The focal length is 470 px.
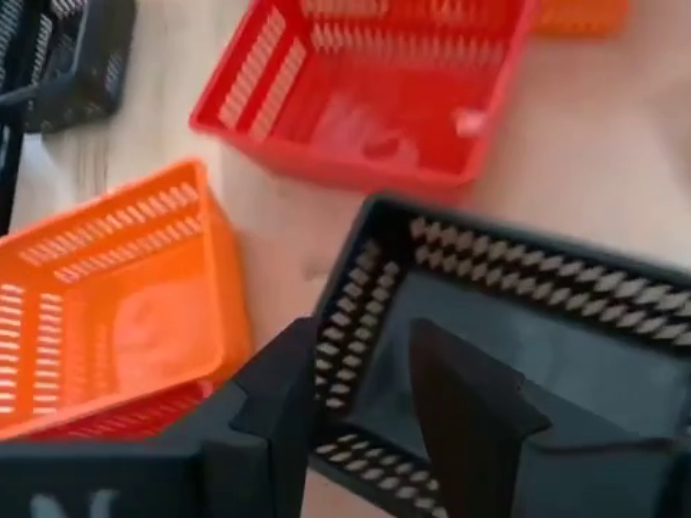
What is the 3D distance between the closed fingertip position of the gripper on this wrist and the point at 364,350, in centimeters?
11.6

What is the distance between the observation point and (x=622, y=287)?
0.17m

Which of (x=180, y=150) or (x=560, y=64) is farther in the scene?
(x=180, y=150)

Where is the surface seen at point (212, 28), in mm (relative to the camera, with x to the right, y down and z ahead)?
(-101, -176, 349)

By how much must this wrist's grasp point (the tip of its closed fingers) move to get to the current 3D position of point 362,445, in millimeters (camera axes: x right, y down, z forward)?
(1, 63, 95)

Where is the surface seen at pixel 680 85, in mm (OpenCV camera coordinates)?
(163, -85, 232)

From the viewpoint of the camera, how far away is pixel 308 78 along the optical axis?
300 mm

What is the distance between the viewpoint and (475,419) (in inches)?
3.02

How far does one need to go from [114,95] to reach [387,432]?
1.010ft

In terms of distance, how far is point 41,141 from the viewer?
367 mm

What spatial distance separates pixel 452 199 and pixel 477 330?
63 millimetres

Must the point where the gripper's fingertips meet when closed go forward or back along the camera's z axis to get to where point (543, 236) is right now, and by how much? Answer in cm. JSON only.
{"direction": "forward", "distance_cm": 6.1}

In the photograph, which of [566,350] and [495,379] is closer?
[495,379]

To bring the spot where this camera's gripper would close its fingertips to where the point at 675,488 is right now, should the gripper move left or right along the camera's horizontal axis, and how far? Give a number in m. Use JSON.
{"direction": "right", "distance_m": 0.022}

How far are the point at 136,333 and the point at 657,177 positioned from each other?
0.948ft

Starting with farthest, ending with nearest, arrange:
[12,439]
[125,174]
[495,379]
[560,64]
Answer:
[125,174] > [560,64] > [12,439] > [495,379]

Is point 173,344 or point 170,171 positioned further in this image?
point 173,344

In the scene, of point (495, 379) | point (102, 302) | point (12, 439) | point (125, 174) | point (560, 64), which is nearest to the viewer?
point (495, 379)

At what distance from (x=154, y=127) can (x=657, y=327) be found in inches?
12.68

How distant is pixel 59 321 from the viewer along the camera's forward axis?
0.28m

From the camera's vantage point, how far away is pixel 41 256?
0.881ft

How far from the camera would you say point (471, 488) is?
78mm

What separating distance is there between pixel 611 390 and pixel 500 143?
131 mm

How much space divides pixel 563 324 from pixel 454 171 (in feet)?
0.31

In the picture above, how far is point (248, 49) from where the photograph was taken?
0.859 ft

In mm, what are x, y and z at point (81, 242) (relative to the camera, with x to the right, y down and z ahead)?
(-155, -10, 266)

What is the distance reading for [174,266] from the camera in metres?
0.28
